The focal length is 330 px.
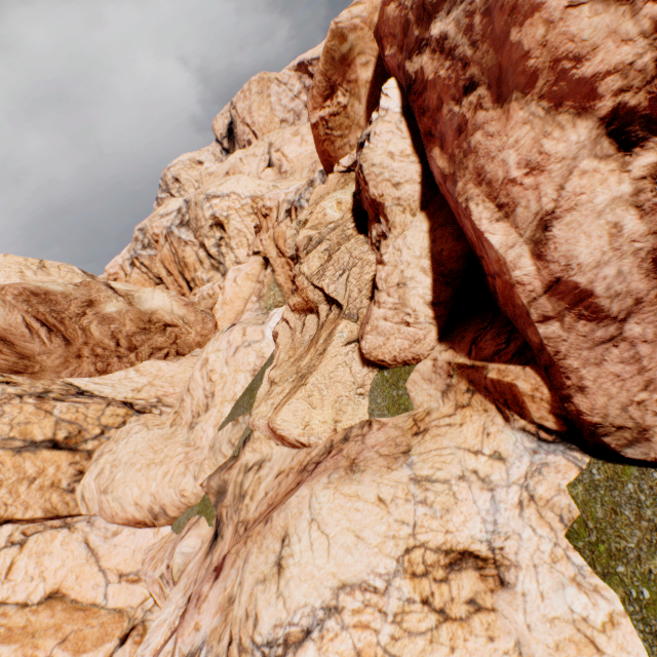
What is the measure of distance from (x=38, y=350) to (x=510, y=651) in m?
22.8

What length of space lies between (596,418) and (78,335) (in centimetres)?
2380

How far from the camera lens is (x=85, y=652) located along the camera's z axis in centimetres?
866

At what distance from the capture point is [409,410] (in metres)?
5.61

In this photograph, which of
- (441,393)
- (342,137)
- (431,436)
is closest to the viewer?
(431,436)

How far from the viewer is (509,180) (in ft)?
11.6

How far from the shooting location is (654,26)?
2557 millimetres

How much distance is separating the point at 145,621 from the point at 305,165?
50668 millimetres

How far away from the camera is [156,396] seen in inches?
752

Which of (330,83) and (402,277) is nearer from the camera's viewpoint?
(402,277)

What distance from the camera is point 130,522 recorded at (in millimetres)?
10570

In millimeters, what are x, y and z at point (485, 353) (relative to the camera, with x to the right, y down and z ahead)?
(2113, 339, 4434)

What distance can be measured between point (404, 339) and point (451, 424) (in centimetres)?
158

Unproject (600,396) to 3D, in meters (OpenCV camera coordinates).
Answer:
(2.68, 0.67, 3.24)

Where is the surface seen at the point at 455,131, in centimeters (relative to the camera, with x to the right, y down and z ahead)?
(173, -269, 449)

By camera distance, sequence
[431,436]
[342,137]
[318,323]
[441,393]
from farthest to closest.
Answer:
[342,137] > [318,323] > [441,393] > [431,436]

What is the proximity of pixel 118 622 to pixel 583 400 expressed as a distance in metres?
12.9

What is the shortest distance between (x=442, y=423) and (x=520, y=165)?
333 centimetres

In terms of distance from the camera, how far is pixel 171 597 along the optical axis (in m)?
7.67

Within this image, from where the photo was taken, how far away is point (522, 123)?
3.45 meters

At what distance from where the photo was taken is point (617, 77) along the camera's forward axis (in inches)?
109

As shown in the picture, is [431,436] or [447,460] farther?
[431,436]
